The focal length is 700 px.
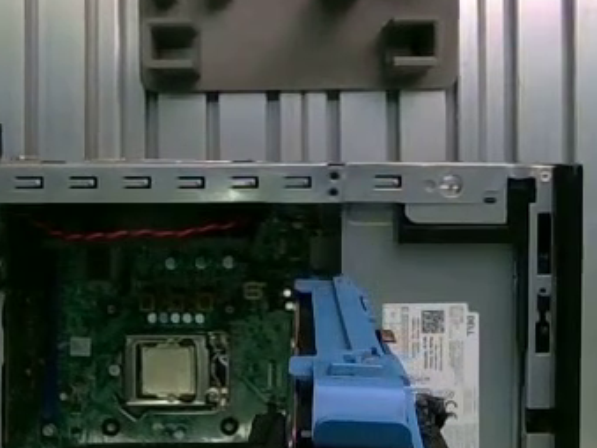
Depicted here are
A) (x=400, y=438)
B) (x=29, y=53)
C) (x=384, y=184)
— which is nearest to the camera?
(x=400, y=438)

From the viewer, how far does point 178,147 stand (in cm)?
45.3

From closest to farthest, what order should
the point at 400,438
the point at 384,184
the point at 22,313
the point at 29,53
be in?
the point at 400,438 → the point at 384,184 → the point at 22,313 → the point at 29,53

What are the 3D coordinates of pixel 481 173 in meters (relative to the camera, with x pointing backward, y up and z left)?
(-0.292, 0.021, -0.077)

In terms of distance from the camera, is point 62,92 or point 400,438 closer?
point 400,438

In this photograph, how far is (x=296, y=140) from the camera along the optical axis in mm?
456

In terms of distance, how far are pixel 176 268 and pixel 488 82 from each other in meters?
0.24

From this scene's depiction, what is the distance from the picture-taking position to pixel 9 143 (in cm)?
45.0

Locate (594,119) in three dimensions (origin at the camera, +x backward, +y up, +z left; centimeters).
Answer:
(-46.2, 7.1, -19.9)

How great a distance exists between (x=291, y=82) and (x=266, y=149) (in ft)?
0.15

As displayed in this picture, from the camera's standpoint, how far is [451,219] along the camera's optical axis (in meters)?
0.29

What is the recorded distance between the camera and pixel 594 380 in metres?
0.48

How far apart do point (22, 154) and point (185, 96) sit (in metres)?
0.11

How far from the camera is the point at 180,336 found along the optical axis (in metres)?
0.45

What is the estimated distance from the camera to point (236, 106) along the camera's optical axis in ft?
1.49

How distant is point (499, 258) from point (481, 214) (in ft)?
0.09

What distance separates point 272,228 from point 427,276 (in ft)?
0.52

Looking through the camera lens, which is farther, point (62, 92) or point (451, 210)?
point (62, 92)

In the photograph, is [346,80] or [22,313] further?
[346,80]

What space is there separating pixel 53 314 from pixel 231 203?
0.20 metres

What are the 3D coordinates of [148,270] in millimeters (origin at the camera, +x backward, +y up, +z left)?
(-445, -29, 95)

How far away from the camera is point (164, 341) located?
44.6cm

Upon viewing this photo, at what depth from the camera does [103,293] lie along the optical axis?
0.45 meters
